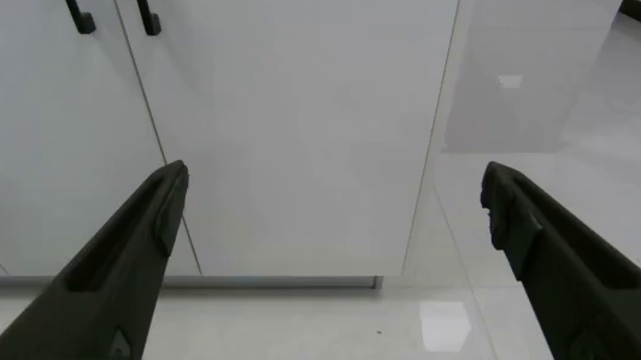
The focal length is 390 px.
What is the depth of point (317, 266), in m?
0.72
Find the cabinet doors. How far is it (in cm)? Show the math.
Position in the image: (287, 110)
Endpoints: (154, 121), (433, 121)
Size in the image = 433 - 154 = 279 px
Real size ≈ 37.2 cm
Distance from the camera = focal length × real size / size in the image = 390 × 37.2 / 279 = 52.0 cm
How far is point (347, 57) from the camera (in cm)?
46.3
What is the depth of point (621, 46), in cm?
170.5
